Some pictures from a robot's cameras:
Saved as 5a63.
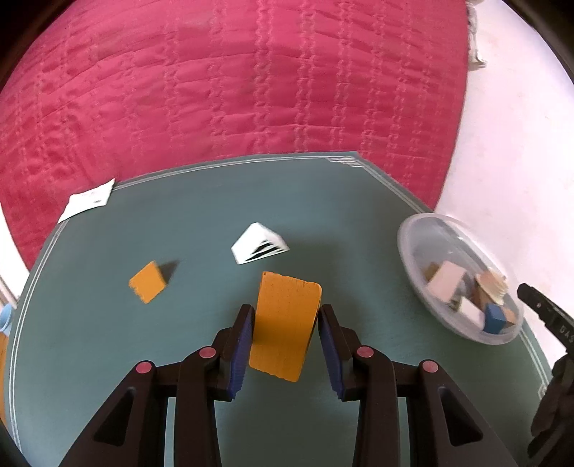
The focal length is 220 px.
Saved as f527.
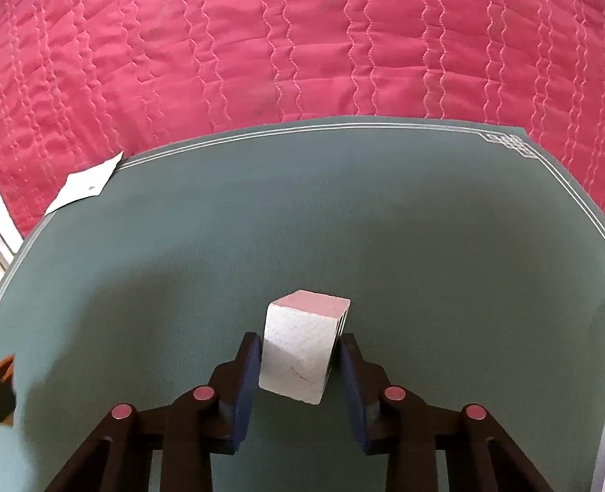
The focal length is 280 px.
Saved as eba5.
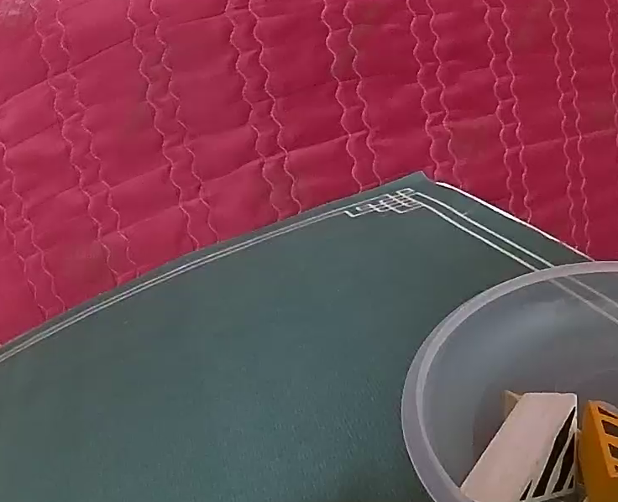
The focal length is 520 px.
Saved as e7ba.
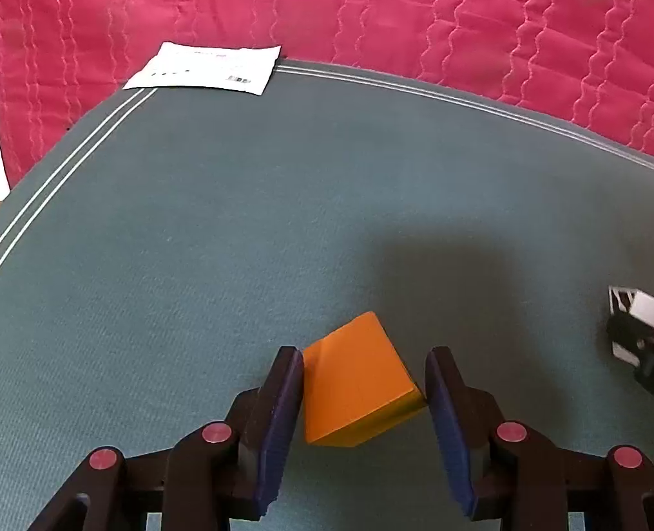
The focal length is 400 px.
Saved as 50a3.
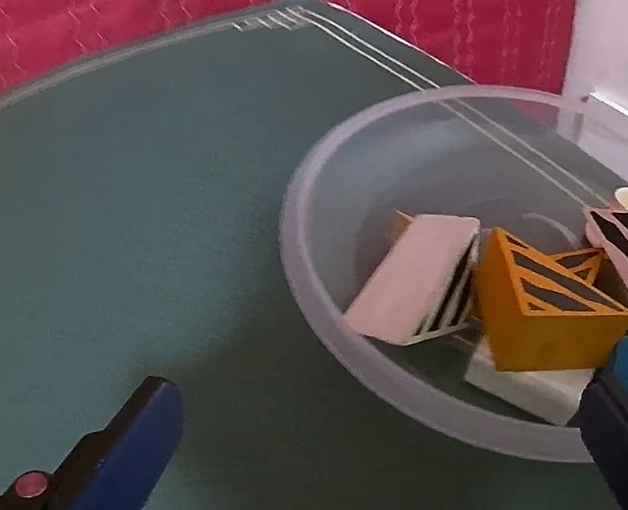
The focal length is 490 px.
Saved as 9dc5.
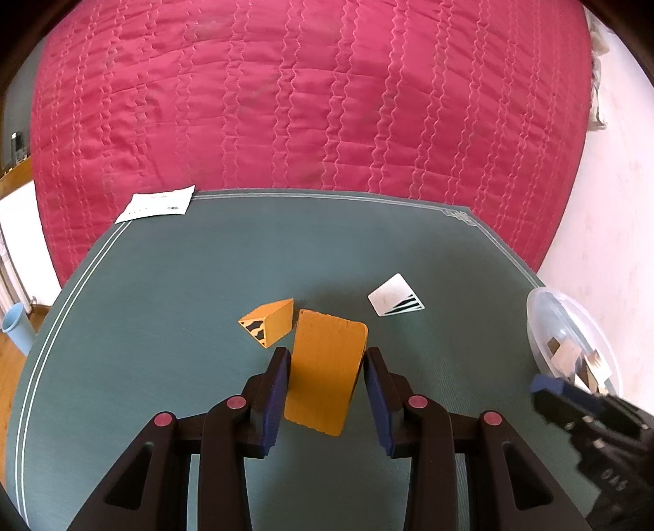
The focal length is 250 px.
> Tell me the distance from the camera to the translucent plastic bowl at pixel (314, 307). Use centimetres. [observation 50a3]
17
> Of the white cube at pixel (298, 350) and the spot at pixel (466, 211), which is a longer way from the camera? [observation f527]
spot at pixel (466, 211)
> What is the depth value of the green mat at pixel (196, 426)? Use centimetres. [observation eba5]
31
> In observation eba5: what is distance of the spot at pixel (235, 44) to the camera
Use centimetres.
53
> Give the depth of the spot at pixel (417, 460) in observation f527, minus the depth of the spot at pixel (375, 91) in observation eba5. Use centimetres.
-54
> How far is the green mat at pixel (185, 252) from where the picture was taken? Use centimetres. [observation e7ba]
21
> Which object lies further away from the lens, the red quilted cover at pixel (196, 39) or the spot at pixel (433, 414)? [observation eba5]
red quilted cover at pixel (196, 39)
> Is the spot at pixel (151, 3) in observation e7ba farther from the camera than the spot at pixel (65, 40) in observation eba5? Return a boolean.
False
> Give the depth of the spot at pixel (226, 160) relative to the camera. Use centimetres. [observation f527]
29
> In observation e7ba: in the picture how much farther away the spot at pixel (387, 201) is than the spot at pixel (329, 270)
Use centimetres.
4
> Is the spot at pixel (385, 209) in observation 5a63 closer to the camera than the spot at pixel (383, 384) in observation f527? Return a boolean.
False
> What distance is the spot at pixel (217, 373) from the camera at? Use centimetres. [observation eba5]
35
